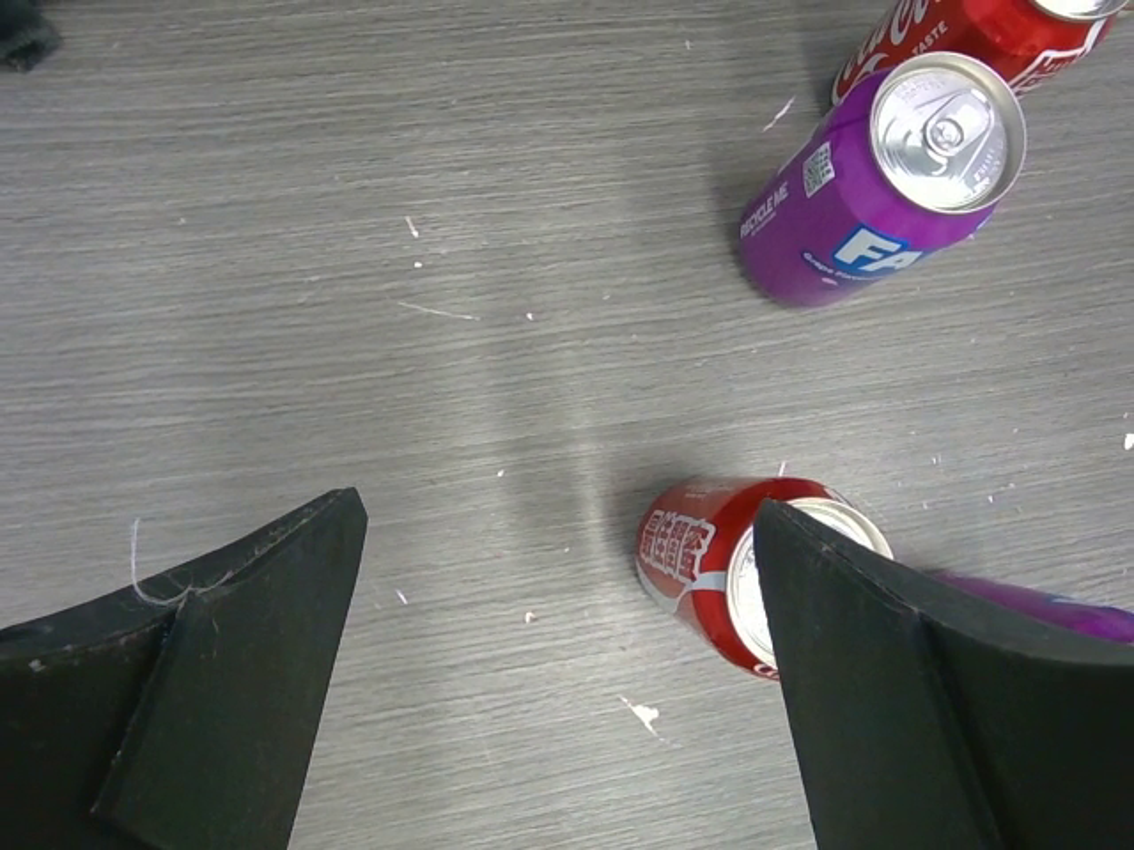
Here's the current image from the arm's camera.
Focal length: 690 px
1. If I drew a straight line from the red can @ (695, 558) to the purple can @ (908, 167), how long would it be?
Approx. 14.2 cm
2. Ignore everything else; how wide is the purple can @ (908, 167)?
Approx. 5.8 cm
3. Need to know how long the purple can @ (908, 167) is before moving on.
Approx. 11.6 cm
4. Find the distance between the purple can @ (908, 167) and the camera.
Approx. 21.9 cm
